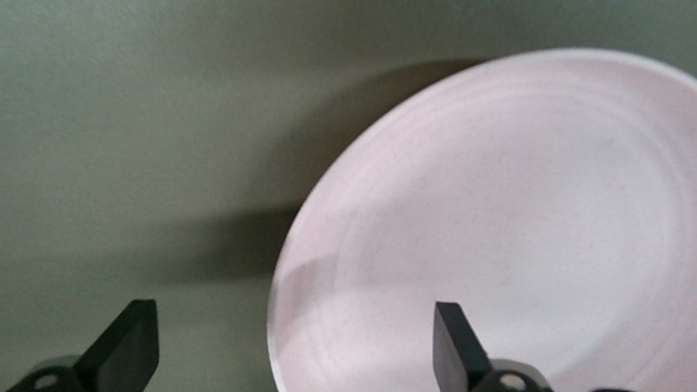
### How far across, left or right, is the pink plate at pixel (x=543, y=191) from the jaws (centimetres)?
Right: 10 cm

### I want to know how far the pink plate at pixel (x=543, y=191) is from the camera. (Unit: centimetres)
Approx. 20 cm

